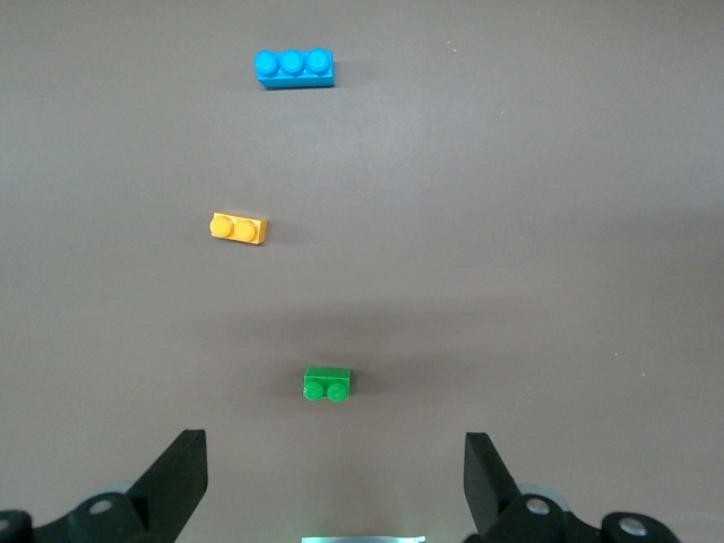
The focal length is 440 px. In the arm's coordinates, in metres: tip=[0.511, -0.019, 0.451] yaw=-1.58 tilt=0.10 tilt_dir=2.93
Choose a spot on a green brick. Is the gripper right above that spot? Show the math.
Green brick: pixel (330, 384)
Going straight down, the gripper lands at: (364, 260)
Gap right in the picture ≈ -0.049 m
Gap up in the picture ≈ -0.162 m
Picture right, in the arm's axes = (cos(yaw), sin(yaw)) = (cos(-1.58), sin(-1.58)) = (-0.009, -1.000)
Picture up, in the arm's axes = (-sin(yaw), cos(yaw)) = (1.000, -0.009)
Move = gap right × picture right + gap up × picture up = -0.049 × (-0.009, -1.000) + (-0.162) × (1.000, -0.009) = (-0.162, 0.050) m
New position = tip + move = (0.511, -0.019) + (-0.162, 0.050) = (0.349, 0.031) m
Length of the move = √((-0.162)² + 0.050²) = 0.170 m
Lined up (within 0.02 m)? 0.170 ≥ 0.02, so no
